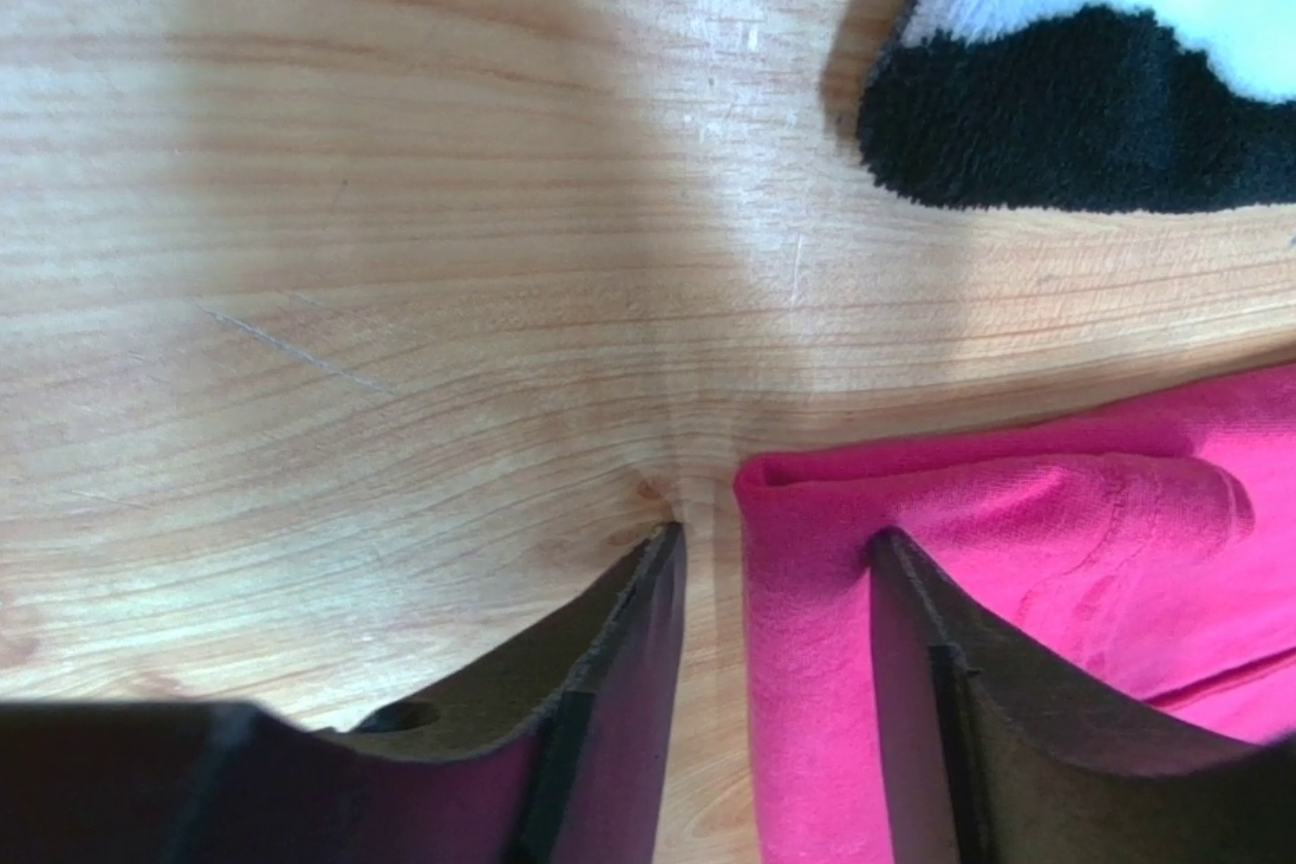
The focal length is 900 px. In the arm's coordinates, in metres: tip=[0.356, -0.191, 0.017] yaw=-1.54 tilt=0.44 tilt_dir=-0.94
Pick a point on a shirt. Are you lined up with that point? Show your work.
Shirt: at (1173, 530)
Spot straight below the gripper: (775, 547)
Offset right in the image ≈ 0.082 m
Offset up in the image ≈ -0.018 m
Image right, in the arm's axes = (cos(yaw), sin(yaw)) = (cos(-1.54), sin(-1.54)) = (0.031, -1.000)
Image up, in the arm's axes = (-sin(yaw), cos(yaw)) = (1.000, 0.031)
Move = offset right × image right + offset up × image up = 0.082 × (0.031, -1.000) + (-0.018) × (1.000, 0.031) = (-0.015, -0.083) m
Target = tip + move = (0.356, -0.191) + (-0.015, -0.083) = (0.341, -0.274) m
Distance to move = √((-0.015)² + (-0.083)²) = 0.084 m
Lined up (within 0.02 m)? 0.084 ≥ 0.02, so no
